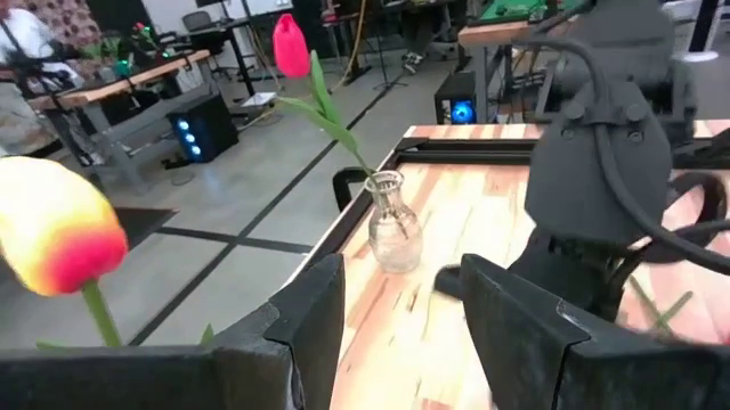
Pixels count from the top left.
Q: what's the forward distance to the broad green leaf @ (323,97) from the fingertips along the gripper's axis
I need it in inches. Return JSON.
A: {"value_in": 10.9}
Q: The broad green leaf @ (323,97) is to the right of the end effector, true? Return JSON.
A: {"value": false}
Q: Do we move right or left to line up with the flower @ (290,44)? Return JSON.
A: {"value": "left"}
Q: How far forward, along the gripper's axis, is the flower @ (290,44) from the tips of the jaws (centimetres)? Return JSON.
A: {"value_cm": 24.4}
